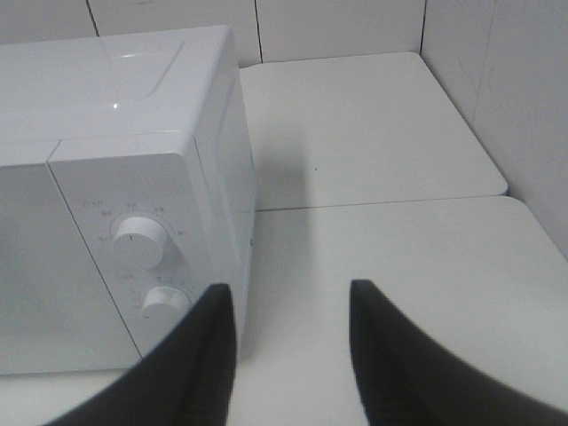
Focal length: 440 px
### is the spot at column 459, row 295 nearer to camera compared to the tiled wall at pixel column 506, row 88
yep

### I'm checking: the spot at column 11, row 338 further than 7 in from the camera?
yep

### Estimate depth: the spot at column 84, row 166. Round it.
about 11 in

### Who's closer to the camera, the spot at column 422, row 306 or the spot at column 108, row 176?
the spot at column 108, row 176

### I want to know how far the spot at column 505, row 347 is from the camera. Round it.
about 17 in

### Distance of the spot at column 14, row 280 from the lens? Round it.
about 14 in

